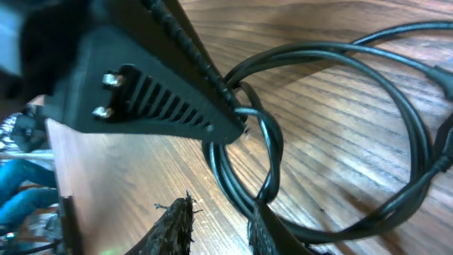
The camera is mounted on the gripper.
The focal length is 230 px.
(1) What move in the plane at right angles to the fingers makes the tool tip face the small plug @ (439, 74) head-on? Give it in centimetres. Just the number. Positive means left and up.
Solution: [-11.1, +4.7]
(2) Along the gripper's pointing direction, how far is the fingertip plane from the small plug @ (439, 74)? Give it in centimetres. Just the number.
Solution: 4.7
